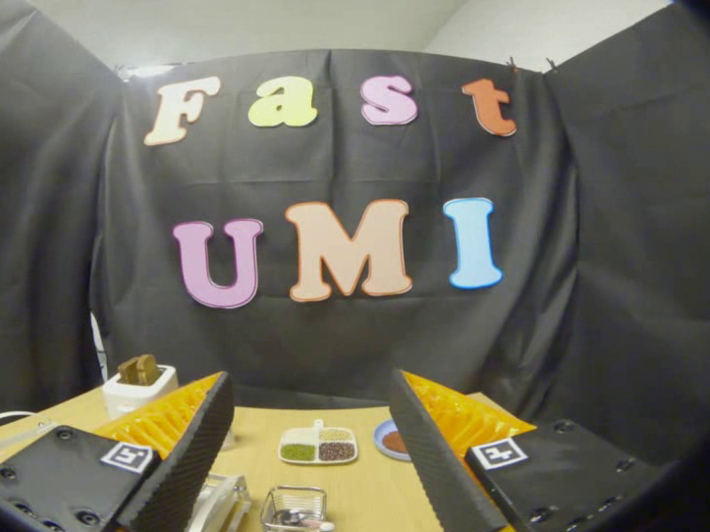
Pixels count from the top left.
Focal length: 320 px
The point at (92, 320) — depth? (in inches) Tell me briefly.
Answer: The z-distance from the camera to the point at (92, 320) is 34.9 in.
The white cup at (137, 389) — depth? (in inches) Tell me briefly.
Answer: The z-distance from the camera to the white cup at (137, 389) is 19.1 in.
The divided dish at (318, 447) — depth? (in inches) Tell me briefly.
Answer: The z-distance from the camera to the divided dish at (318, 447) is 22.8 in.
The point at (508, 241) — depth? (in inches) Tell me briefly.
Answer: The z-distance from the camera to the point at (508, 241) is 38.0 in.
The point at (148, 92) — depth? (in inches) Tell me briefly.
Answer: The z-distance from the camera to the point at (148, 92) is 37.6 in.
